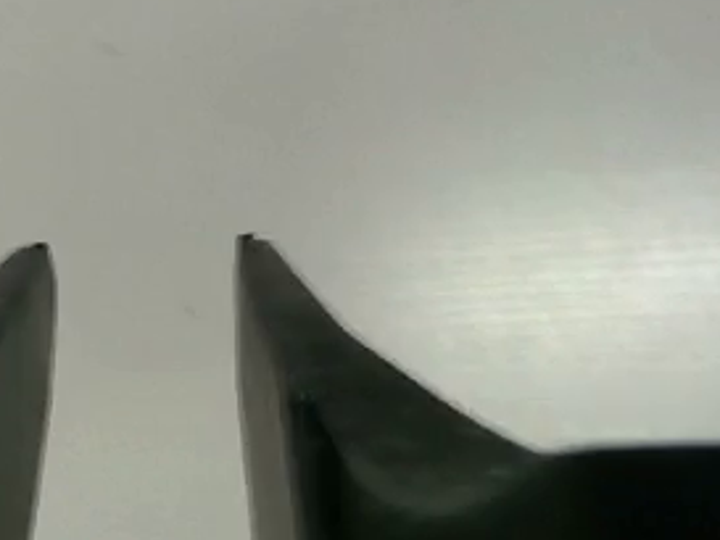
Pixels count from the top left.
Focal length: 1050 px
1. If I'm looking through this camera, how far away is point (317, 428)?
85 mm
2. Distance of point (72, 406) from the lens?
354 mm
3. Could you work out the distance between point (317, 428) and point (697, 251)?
281 mm
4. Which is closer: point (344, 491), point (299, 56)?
point (344, 491)
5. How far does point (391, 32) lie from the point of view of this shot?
377 mm
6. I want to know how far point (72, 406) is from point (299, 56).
149 mm
